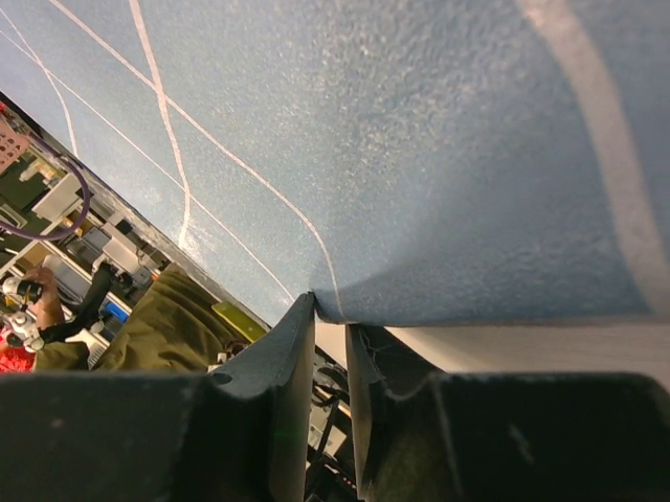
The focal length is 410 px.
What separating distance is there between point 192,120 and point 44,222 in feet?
11.528

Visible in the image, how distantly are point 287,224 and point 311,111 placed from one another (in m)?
0.051

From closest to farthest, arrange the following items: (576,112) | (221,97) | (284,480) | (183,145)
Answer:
(576,112)
(284,480)
(221,97)
(183,145)

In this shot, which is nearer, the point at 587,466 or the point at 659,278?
the point at 587,466

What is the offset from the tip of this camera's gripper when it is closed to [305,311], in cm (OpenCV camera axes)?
(-0.7, 0.1, -2.8)

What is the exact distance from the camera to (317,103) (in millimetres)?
80

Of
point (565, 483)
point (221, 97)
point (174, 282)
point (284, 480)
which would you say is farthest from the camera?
point (174, 282)

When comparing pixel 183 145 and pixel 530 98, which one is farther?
pixel 183 145

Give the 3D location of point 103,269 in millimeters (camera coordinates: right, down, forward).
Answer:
(-618, 45, 1082)

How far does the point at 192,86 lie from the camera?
0.109m

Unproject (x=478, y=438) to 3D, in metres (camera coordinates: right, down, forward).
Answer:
(0.011, 0.014, 0.031)

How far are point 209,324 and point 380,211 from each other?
115.9cm

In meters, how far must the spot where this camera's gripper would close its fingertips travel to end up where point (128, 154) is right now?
0.128

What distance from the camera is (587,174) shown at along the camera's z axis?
5.6 centimetres

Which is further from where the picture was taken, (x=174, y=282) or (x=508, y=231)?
(x=174, y=282)

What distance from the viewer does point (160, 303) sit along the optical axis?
118.7cm

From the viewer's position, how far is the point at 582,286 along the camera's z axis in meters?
0.071

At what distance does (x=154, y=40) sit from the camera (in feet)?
0.337

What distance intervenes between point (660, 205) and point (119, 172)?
0.247 metres

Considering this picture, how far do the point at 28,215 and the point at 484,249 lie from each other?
3731mm

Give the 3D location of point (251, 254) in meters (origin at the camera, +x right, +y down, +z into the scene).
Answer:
(-0.036, 0.001, 0.176)

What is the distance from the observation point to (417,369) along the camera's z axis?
0.080 meters

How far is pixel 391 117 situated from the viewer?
0.231 feet

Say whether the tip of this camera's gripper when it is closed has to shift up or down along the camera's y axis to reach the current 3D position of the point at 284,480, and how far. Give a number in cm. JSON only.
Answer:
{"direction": "down", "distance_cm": 2.3}

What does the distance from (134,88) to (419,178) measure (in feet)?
0.355

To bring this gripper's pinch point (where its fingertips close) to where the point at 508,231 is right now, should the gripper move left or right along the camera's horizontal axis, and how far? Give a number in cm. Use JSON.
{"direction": "right", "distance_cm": 3.3}

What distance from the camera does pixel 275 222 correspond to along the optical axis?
13.5 centimetres
